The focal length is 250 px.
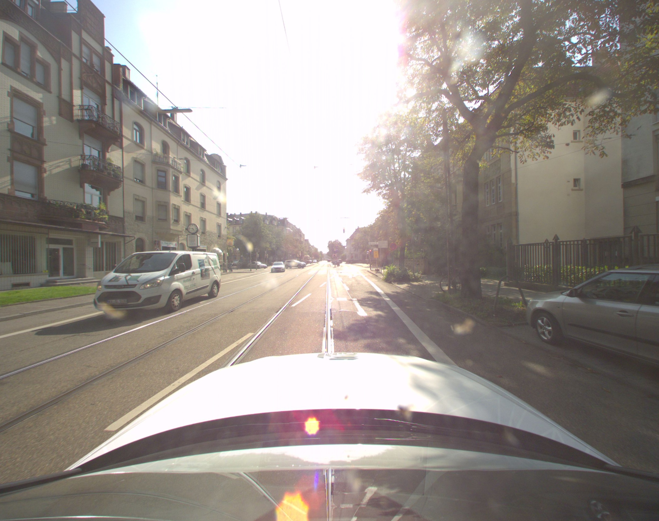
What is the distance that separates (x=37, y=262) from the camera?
17381 mm

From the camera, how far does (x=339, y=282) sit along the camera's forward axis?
55.0 feet

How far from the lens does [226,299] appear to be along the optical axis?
10172 mm

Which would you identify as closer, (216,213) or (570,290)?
(570,290)

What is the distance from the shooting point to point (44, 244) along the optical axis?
15039 mm

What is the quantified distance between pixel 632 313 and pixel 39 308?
15.6 metres

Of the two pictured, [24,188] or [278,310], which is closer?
[278,310]

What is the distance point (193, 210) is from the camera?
3177cm

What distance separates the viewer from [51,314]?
8123 mm

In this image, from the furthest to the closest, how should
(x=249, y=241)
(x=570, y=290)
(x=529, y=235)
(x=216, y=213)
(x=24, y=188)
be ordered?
(x=249, y=241)
(x=216, y=213)
(x=529, y=235)
(x=24, y=188)
(x=570, y=290)

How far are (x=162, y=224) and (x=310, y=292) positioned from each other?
21.3 metres

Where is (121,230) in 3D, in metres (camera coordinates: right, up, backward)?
(-17.66, 2.34, -20.47)

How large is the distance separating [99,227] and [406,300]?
22.3 meters

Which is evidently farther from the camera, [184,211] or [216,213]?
[216,213]

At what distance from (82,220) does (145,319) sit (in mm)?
15415

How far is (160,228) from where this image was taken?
80.2ft

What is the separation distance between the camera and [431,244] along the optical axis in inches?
751

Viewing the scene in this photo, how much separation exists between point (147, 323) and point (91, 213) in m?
18.3

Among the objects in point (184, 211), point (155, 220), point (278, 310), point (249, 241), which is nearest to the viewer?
point (278, 310)

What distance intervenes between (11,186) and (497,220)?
3285 centimetres

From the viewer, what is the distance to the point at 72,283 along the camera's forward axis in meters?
16.0

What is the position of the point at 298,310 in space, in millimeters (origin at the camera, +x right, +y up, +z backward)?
(-1091, -1556, -7490)

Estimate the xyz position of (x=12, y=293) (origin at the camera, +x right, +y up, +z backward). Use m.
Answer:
(-14.24, -1.52, -10.93)
